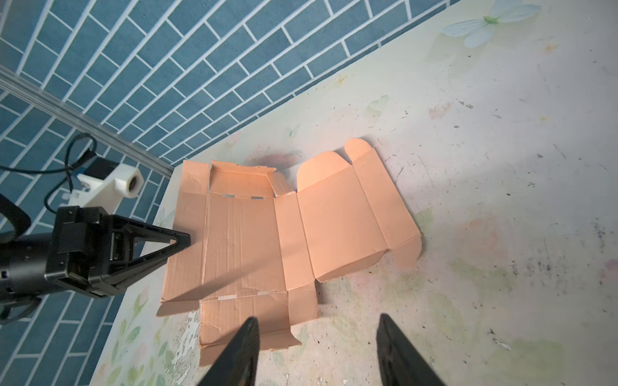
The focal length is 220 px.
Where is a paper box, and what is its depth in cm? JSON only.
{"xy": [273, 237], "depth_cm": 33.2}
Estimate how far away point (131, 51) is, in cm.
47.7
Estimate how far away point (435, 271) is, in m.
0.23
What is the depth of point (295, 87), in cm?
53.9
